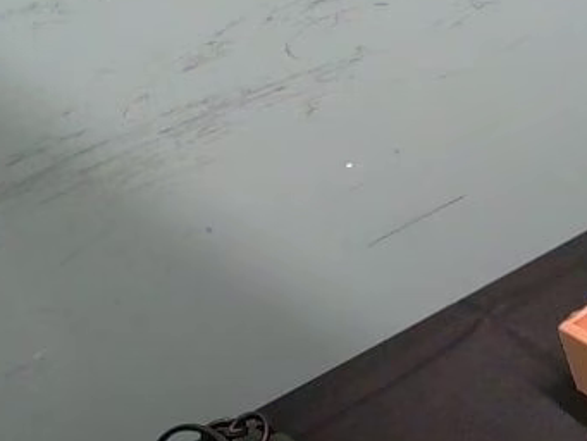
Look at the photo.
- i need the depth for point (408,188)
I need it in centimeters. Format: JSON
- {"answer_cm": 72}
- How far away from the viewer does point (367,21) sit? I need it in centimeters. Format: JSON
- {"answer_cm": 67}
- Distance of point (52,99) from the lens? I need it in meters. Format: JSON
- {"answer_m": 0.62}
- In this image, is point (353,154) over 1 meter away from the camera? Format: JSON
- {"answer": false}
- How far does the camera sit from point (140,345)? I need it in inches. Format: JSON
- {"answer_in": 27}
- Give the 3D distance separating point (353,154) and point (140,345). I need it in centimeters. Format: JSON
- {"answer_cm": 29}
